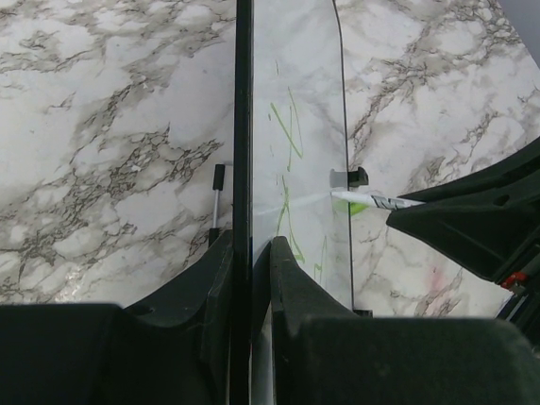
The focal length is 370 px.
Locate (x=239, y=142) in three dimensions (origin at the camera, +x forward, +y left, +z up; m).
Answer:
(0.129, 0.011, 0.021)

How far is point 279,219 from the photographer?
16.0cm

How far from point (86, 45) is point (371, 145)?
1.094ft

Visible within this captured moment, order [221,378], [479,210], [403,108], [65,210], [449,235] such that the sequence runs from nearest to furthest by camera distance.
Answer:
[221,378] < [479,210] < [449,235] < [65,210] < [403,108]

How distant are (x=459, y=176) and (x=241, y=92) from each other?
461 millimetres

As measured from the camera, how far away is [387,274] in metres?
0.435

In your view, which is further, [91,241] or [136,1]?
[136,1]

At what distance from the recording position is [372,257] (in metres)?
0.431

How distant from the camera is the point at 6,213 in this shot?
1.006 ft

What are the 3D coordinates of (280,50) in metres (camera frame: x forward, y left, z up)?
(0.180, -0.005, 0.074)

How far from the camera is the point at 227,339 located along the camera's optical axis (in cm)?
11.2

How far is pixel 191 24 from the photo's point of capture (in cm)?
39.9

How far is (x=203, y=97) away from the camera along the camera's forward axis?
38.9cm

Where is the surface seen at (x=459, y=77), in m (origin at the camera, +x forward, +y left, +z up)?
(0.542, -0.279, 0.184)

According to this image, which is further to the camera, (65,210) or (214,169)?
(214,169)

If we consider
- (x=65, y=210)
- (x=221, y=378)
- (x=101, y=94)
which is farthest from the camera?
(x=101, y=94)

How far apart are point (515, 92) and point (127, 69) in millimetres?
578

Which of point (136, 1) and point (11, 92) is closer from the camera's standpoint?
point (11, 92)

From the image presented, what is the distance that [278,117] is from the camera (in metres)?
0.169

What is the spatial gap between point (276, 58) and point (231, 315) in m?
0.118

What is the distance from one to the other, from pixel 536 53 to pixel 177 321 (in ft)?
2.567

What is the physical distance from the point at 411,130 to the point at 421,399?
503 mm

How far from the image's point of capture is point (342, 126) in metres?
0.402
